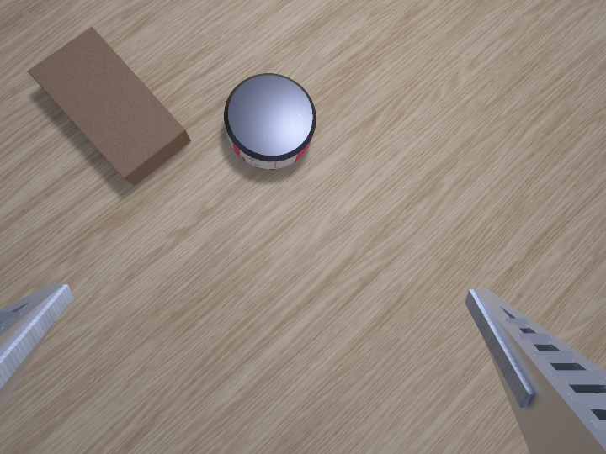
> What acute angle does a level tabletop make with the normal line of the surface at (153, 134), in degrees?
90
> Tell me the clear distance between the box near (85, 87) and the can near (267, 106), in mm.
35
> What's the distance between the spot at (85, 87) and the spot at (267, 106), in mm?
160
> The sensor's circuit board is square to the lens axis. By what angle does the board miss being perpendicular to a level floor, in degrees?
80
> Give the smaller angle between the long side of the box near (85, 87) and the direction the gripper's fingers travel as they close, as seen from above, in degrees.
47
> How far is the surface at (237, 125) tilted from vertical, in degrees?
90
